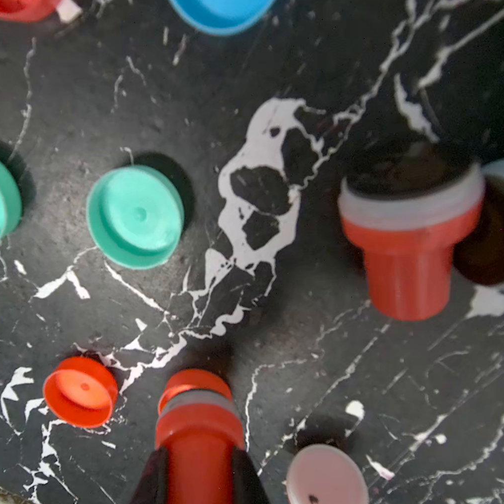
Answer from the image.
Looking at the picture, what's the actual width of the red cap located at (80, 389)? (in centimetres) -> Close to 2.6 centimetres.
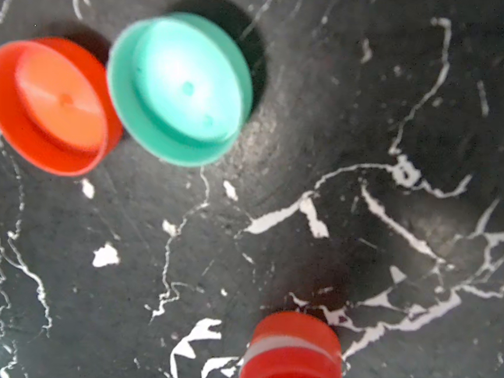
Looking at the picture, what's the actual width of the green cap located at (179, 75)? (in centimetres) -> Close to 2.8 centimetres.
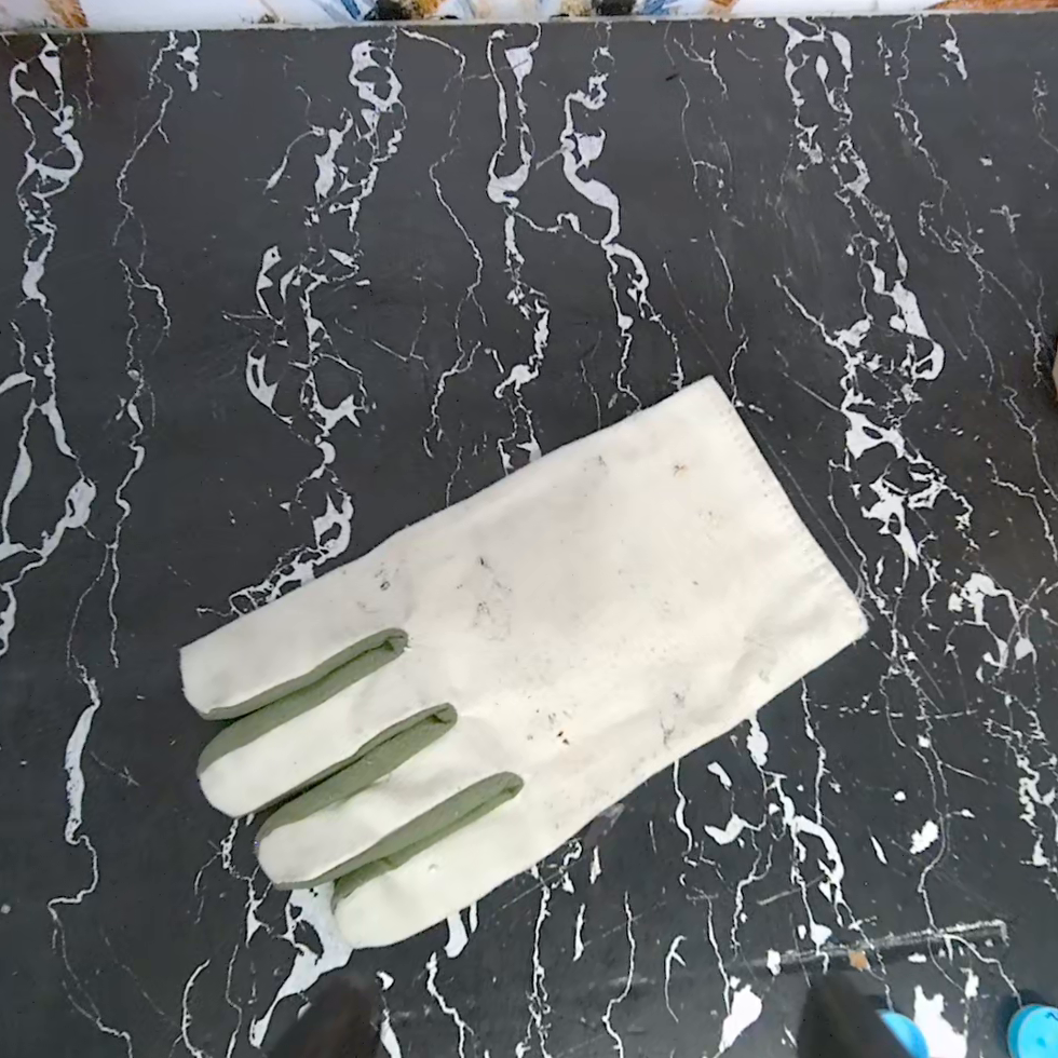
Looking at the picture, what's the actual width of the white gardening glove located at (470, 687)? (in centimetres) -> Close to 13.3 centimetres.
